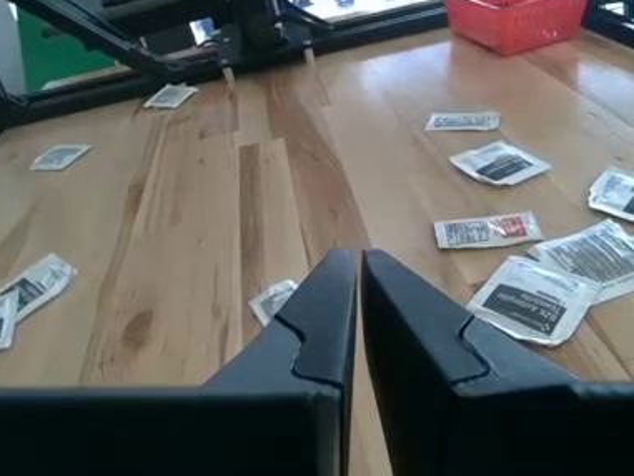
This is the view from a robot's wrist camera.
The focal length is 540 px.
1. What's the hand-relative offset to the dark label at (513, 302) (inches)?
3.8 inches right, 4.2 inches down and 5.8 inches forward in the gripper frame.
